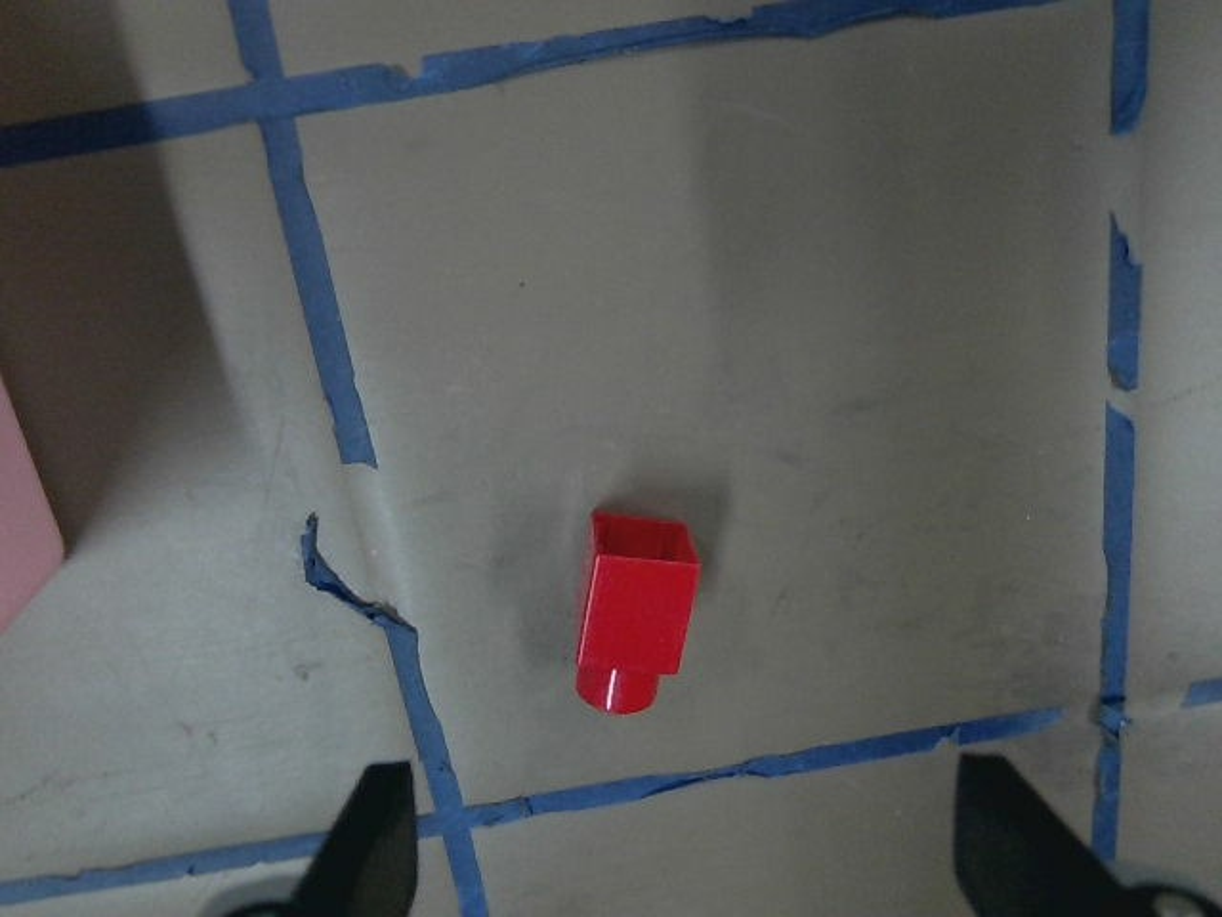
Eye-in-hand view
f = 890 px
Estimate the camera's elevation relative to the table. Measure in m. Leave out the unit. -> 0.259
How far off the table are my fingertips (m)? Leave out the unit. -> 0.127
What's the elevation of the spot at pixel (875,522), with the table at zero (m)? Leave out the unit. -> 0.000
